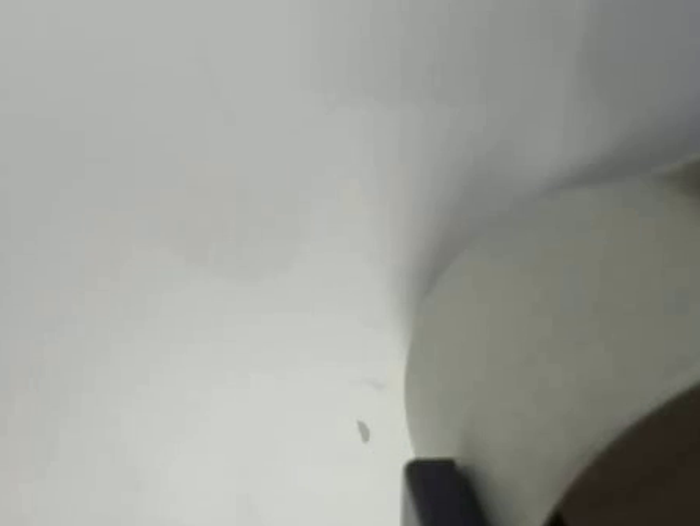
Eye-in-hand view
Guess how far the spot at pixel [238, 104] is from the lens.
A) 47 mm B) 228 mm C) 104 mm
B) 228 mm
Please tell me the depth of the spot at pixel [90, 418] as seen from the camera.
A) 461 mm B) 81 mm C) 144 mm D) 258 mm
D) 258 mm
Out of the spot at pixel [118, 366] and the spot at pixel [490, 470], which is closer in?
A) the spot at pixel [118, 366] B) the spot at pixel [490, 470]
B) the spot at pixel [490, 470]
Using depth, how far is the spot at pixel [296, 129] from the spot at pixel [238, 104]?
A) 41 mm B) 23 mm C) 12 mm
C) 12 mm
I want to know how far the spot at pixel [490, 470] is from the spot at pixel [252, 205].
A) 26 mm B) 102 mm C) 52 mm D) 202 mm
B) 102 mm
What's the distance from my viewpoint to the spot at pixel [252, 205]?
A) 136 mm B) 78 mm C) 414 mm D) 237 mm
D) 237 mm
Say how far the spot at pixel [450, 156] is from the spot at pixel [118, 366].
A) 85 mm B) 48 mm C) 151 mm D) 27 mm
A) 85 mm
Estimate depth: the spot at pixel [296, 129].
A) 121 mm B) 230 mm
B) 230 mm
